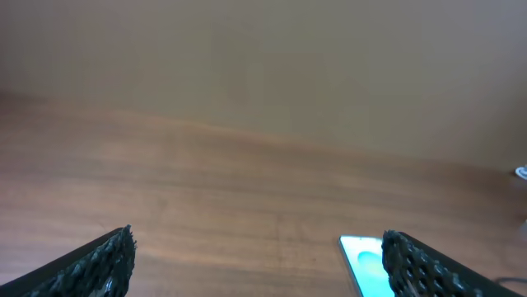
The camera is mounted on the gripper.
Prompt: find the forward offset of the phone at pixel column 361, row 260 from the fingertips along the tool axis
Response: 18.6 cm

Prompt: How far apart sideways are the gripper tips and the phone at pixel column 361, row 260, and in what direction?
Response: right by 13.2 cm

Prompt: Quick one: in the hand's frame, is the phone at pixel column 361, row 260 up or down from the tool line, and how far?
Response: down by 22.0 cm

